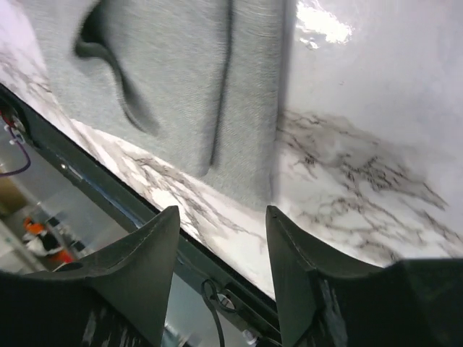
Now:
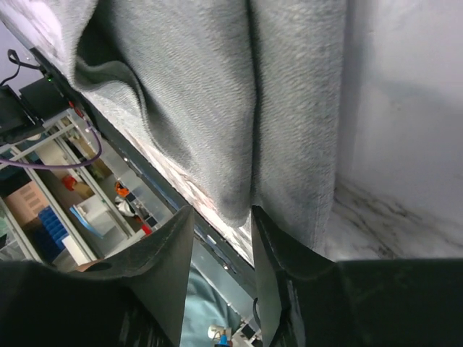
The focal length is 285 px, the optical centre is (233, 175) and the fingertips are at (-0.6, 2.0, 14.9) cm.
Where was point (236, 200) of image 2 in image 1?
[204, 147]
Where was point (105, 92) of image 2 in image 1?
[86, 69]
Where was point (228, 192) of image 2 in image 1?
[198, 139]
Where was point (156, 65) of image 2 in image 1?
[141, 44]
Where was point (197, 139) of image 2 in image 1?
[172, 101]
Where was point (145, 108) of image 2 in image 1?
[122, 84]
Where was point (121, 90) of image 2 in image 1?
[102, 67]
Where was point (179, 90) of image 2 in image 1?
[161, 61]
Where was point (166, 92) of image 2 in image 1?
[146, 67]
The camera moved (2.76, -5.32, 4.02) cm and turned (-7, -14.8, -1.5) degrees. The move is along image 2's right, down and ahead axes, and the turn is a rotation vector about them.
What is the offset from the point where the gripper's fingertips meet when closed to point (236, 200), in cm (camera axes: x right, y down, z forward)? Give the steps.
Match in image 1: (204, 147)
Lens distortion: small
Corrected for the turn = (204, 147) rotated by (7, 14.8, 1.5) degrees = (280, 111)
Shift in y = 111 - 200 = -89 px
Pixels from centre = 111 - 175 = -64 px
Depth = (focal length · move down - pixels from centre · move ahead) / shift = (285 · (-5.32) - (-64) · 4.02) / (-89) = (-1516.2 - (-257.28)) / (-89) = -1258.92 / (-89) = 14.1 cm
Right of the camera = (x - centre x) · depth / focal length = (236 - 233) · 14.1 / 285 = 0.1 cm
Down from the camera = (y - centre y) · depth / focal length = (200 - 175) · 14.1 / 285 = 1.2 cm
From the fingertips = (right, down, depth) - fingertips = (0.1, 1.2, 14.1) - (-0.6, 2.0, 14.9) = (0.7, -0.8, -0.8) cm
If I closed now, would that point be between the fingertips? yes
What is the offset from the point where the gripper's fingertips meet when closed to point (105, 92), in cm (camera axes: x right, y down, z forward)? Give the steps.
Match in image 1: (86, 69)
Lens distortion: small
Corrected for the turn = (86, 69) rotated by (7, 14.8, 1.5) degrees = (168, 36)
Shift in x = 168 - 105 = 63 px
Pixels from centre = 168 - 233 = -65 px
Depth = (focal length · move right - pixels from centre · move ahead) / shift = (285 · 2.76 - (-65) · 4.02) / 63 = (786.6 - (-261.3)) / 63 = 1047.9 / 63 = 16.6 cm
Right of the camera = (x - centre x) · depth / focal length = (105 - 233) · 16.6 / 285 = -7.5 cm
Down from the camera = (y - centre y) · depth / focal length = (92 - 175) · 16.6 / 285 = -4.8 cm
From the fingertips = (right, down, depth) - fingertips = (-7.5, -4.8, 16.6) - (-0.6, 2.0, 14.9) = (-6.9, -6.8, 1.7) cm
If I closed now, would that point be between the fingertips? no
